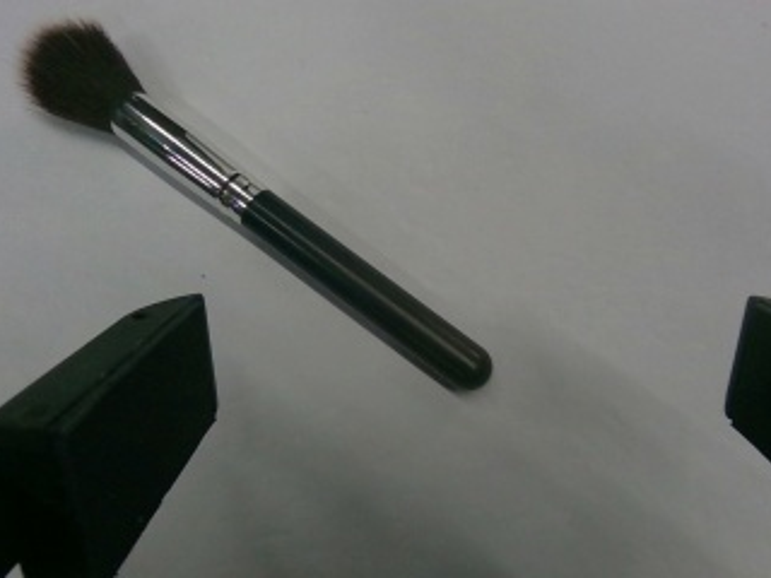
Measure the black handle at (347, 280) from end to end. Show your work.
Physical span ≈ 7.5 cm
Edges: (248, 206), (483, 382)
Span in the image = √((483 − 248)² + (382 − 206)²) = 294 px
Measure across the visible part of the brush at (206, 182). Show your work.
Physical span ≈ 14.5 cm
Edges: (34, 37), (452, 389)
Span in the image = √((452 − 34)² + (389 − 37)²) = 546 px
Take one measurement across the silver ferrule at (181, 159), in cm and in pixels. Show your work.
Physical span ≈ 1.2 cm
Edges: (170, 174), (197, 140)
Span in the image = √((197 − 170)² + (174 − 140)²) = 43 px
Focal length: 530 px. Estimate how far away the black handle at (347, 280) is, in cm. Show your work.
Depth = focal length × physical span / span in the image = 530 × 7.5 / 294 = 13.5 cm
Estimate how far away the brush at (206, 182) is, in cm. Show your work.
Depth = focal length × physical span / span in the image = 530 × 14.5 / 546 = 14.1 cm
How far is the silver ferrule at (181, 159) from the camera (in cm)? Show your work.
Depth = focal length × physical span / span in the image = 530 × 1.2 / 43 = 14.8 cm
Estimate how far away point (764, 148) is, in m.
0.14
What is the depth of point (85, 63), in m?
0.14
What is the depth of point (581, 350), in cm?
13.7
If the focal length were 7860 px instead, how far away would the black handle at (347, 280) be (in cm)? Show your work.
Depth = focal length × physical span / span in the image = 7860 × 7.5 / 294 = 200.5 cm
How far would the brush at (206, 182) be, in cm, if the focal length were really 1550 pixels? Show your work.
Depth = focal length × physical span / span in the image = 1550 × 14.5 / 546 = 41.2 cm
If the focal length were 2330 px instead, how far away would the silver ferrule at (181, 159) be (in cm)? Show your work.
Depth = focal length × physical span / span in the image = 2330 × 1.2 / 43 = 65.0 cm
